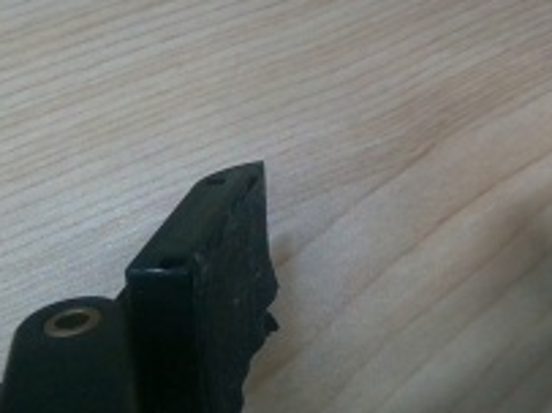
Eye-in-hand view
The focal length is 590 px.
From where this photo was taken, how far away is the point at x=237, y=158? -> About 12.2cm from the camera.
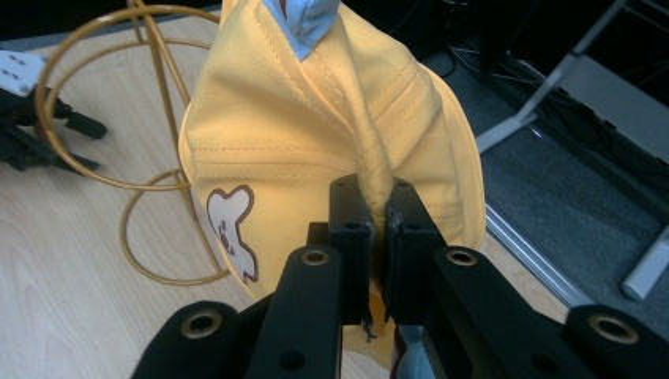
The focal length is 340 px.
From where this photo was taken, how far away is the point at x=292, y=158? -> About 12.1cm from the camera.
